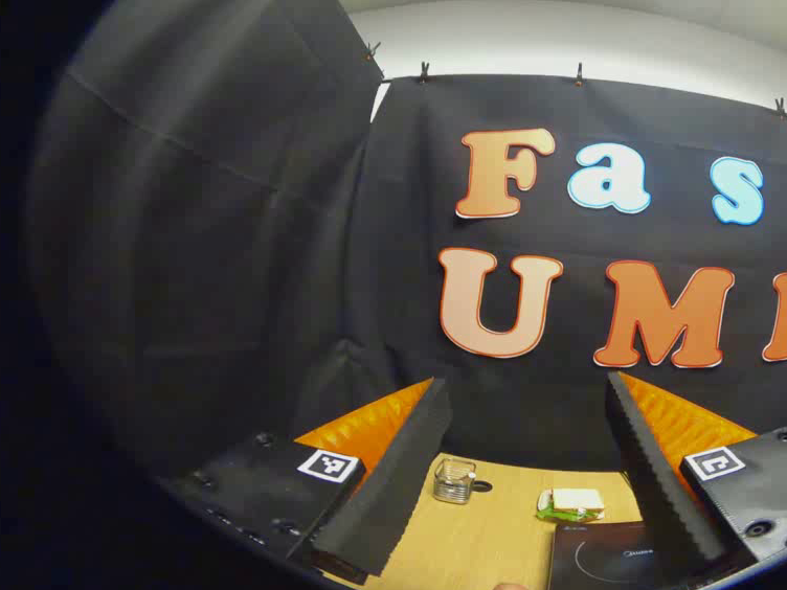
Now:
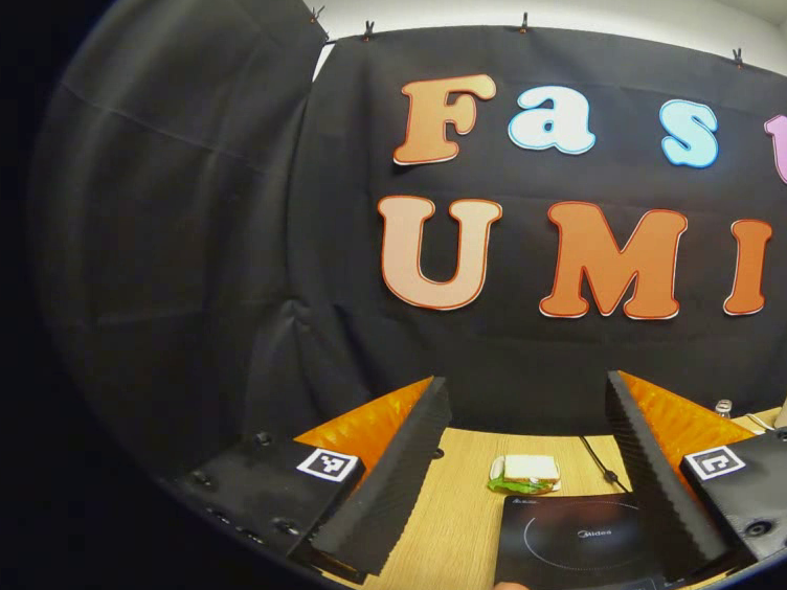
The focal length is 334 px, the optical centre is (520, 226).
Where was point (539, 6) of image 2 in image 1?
[588, 52]
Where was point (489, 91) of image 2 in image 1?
[548, 146]
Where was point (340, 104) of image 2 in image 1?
[399, 148]
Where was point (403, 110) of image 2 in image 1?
[464, 161]
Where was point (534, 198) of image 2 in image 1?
[593, 256]
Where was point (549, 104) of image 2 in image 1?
[607, 161]
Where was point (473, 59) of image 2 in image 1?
[531, 110]
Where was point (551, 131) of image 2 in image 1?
[608, 190]
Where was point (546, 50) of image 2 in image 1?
[601, 104]
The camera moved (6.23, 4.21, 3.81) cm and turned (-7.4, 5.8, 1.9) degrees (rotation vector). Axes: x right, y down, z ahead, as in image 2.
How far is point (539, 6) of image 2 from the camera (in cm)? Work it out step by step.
In image 1: (588, 52)
Lens distortion: too large to triangulate
Depth ~ 117.4 cm
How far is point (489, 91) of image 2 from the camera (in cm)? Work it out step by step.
In image 1: (548, 146)
Lens distortion: too large to triangulate
Depth ~ 80.4 cm
